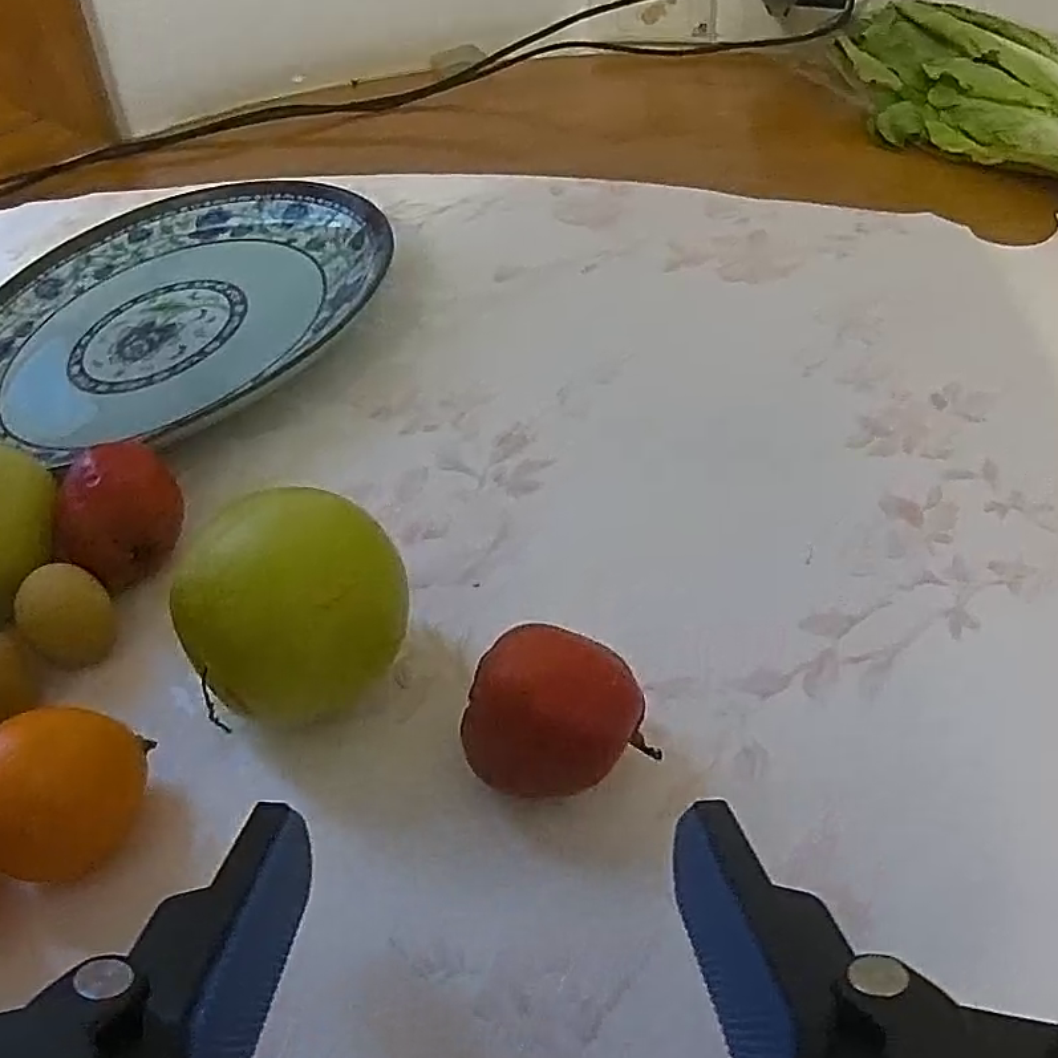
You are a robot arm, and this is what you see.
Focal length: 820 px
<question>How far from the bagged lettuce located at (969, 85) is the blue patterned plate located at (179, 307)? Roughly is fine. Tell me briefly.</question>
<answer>Somewhere around 16 in.</answer>
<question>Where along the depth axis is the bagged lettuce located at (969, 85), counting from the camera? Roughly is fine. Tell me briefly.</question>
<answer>13 in from the camera.</answer>
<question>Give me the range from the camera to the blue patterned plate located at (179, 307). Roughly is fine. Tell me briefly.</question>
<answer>Somewhere near 10 in.</answer>
